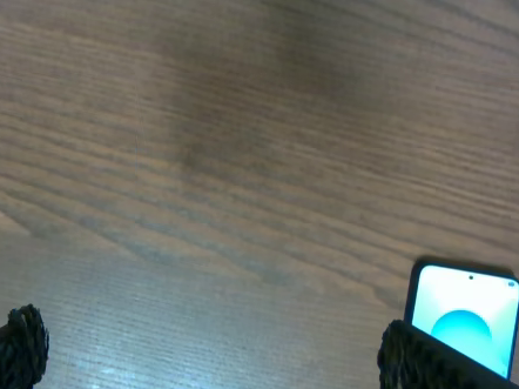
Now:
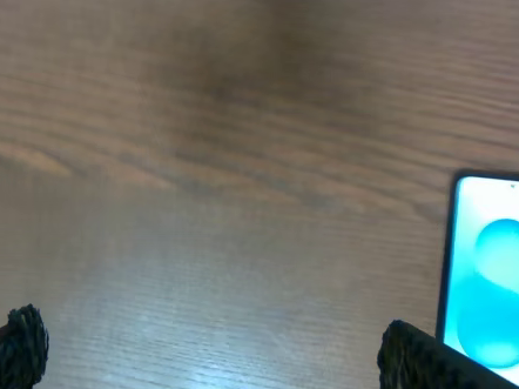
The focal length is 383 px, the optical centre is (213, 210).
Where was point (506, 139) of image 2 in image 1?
[469, 228]
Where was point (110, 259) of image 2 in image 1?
[65, 325]
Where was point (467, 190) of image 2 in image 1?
[428, 279]
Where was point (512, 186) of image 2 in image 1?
[471, 277]
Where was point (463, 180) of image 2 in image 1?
[424, 268]
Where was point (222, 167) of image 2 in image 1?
[185, 239]
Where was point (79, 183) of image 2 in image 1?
[37, 246]
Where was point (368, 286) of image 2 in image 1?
[323, 367]
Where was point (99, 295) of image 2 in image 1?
[50, 361]
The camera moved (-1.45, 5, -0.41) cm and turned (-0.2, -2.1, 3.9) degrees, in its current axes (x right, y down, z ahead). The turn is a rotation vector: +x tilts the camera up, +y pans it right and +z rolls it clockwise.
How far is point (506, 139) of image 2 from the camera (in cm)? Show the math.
Same point in image 1: (469, 228)
Lens distortion: small
Corrected for the turn = (469, 228) rotated by (0.2, 2.1, -3.9) degrees = (490, 209)
Disparity in y = 209 - 139 = 70 px
Pixels from centre = 209 - 210 = -1 px
Depth = (focal length * move down - pixels from centre * move ahead) / disparity = (383 * 5 - (-1) * (-0.41)) / 70 = (1915 - 0.41) / 70 = 1914.59 / 70 = 27.4 cm
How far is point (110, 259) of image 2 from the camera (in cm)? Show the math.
Same point in image 1: (65, 325)
Lens distortion: small
Corrected for the turn = (65, 325) rotated by (0.2, 2.1, -3.9) degrees = (89, 331)
Disparity in y = 331 - 259 = 72 px
Pixels from centre = 331 - 210 = 121 px
Depth = (focal length * move down - pixels from centre * move ahead) / disparity = (383 * 5 - 121 * (-0.41)) / 72 = (1915 - (-49.61)) / 72 = 1964.61 / 72 = 27.3 cm
